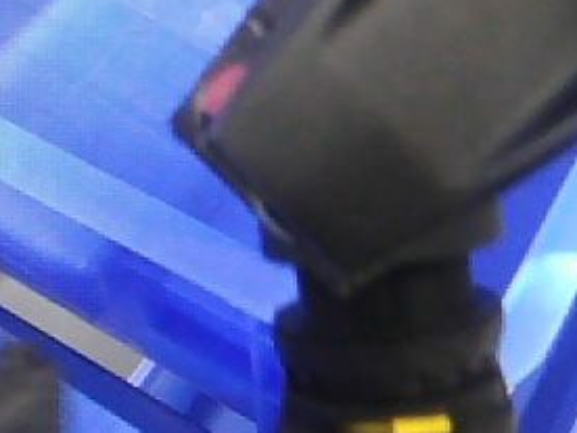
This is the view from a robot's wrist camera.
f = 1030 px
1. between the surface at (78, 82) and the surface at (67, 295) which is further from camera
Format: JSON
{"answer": "surface at (78, 82)"}
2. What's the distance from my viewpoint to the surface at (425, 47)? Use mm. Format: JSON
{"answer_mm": 107}
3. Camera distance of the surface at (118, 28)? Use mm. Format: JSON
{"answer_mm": 475}
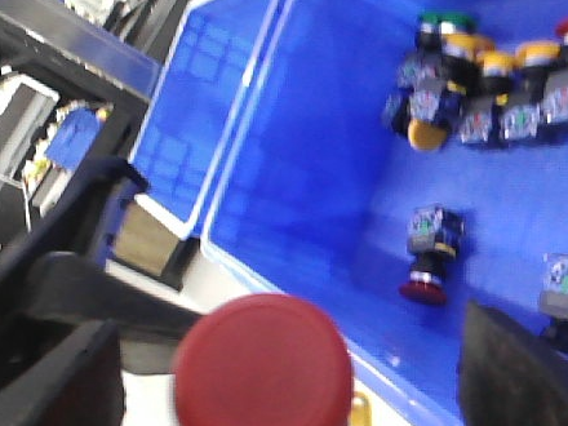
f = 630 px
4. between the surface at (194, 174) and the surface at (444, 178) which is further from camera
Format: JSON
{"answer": "surface at (194, 174)"}
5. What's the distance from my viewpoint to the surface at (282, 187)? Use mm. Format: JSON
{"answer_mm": 597}
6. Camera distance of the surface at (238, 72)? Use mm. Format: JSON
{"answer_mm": 1009}
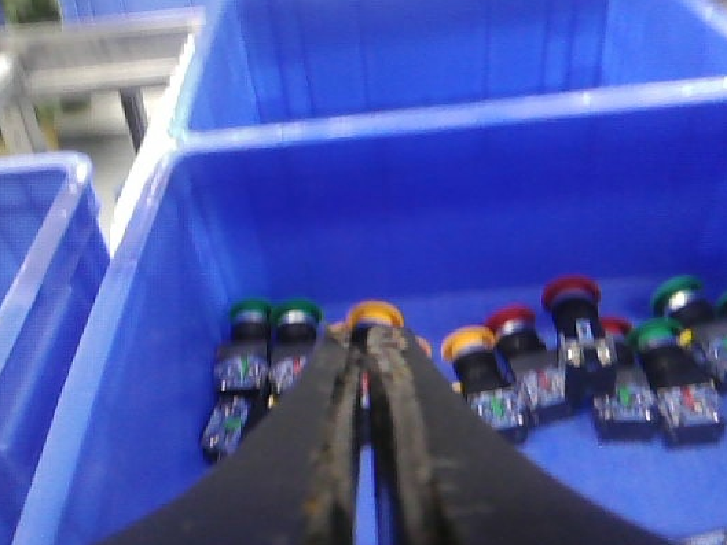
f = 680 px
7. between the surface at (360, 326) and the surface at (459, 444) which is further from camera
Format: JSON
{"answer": "surface at (360, 326)"}
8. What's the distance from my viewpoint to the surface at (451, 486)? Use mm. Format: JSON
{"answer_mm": 67}
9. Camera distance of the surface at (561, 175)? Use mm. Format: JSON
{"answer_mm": 453}
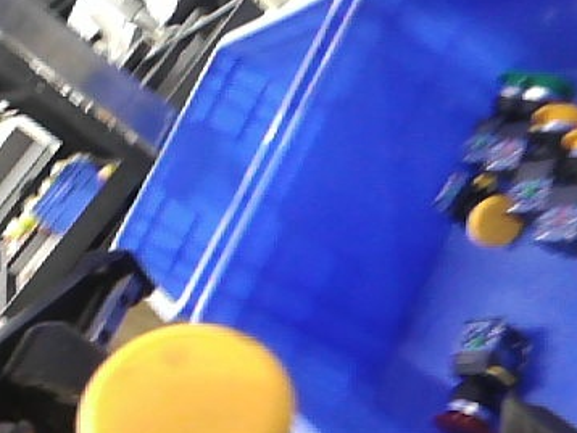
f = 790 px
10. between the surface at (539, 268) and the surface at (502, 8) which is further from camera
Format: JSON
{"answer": "surface at (502, 8)"}
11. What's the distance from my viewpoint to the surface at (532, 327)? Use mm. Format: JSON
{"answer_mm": 485}
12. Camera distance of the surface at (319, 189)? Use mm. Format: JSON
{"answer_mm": 586}
